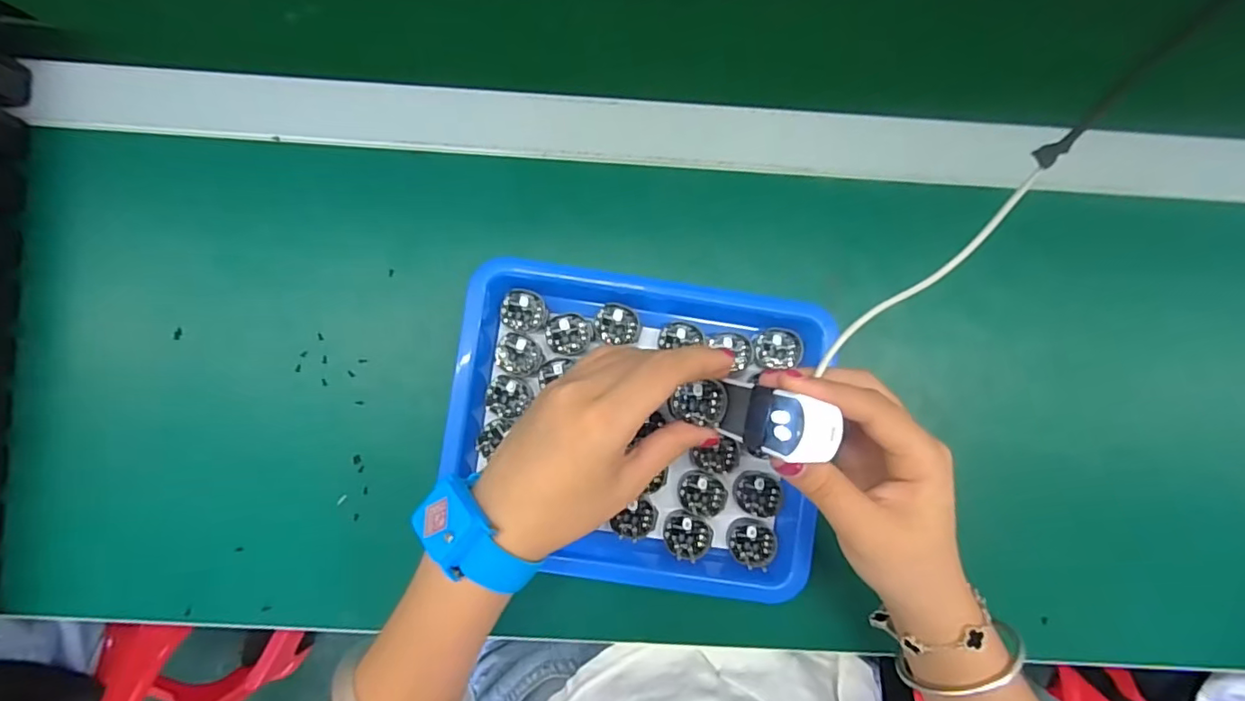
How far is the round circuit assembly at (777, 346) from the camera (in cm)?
33.8
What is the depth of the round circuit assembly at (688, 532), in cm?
33.4
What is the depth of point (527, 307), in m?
0.336
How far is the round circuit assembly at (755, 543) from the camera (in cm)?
33.6
